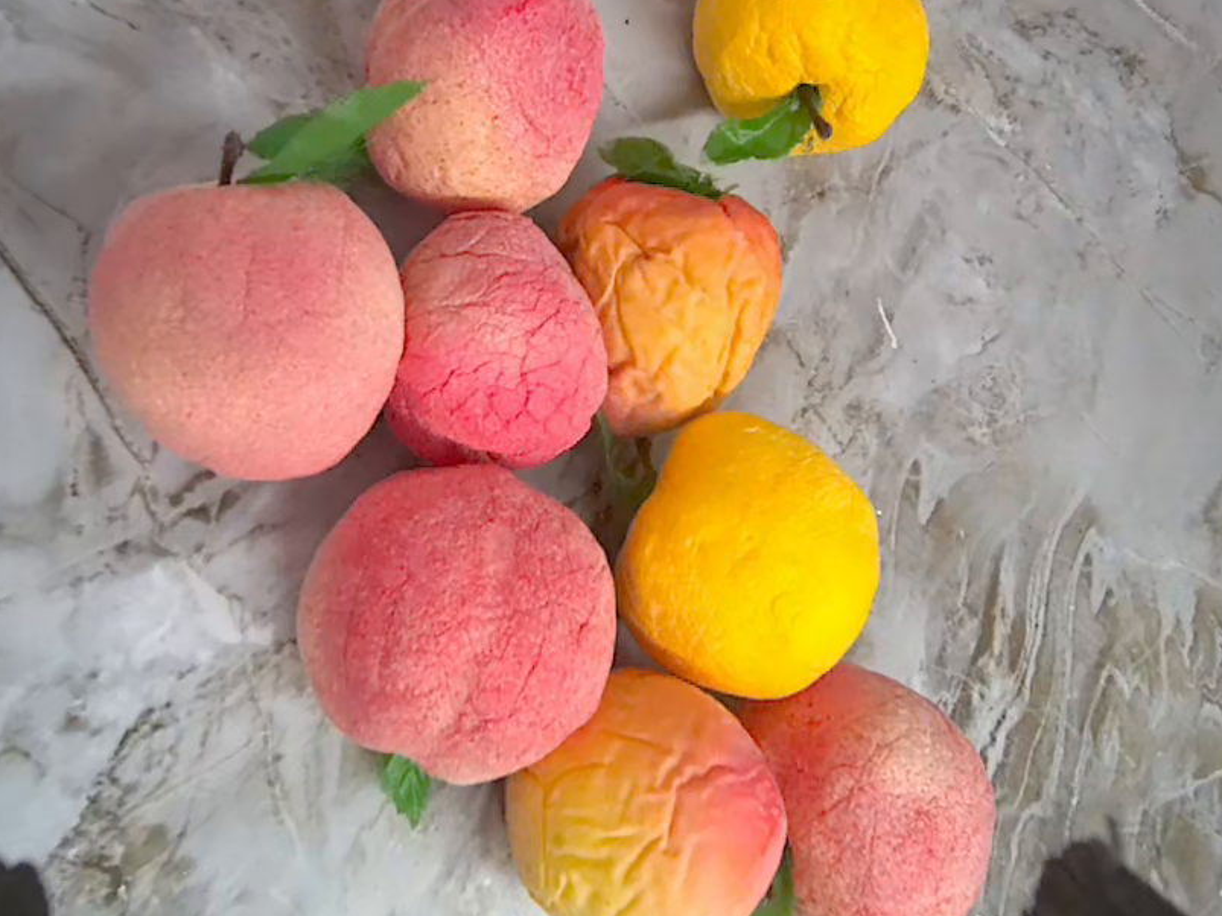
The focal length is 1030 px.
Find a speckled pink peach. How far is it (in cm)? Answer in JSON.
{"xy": [457, 595], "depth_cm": 22.2}
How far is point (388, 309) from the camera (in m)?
0.23
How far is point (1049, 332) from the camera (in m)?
0.42
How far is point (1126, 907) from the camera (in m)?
0.08
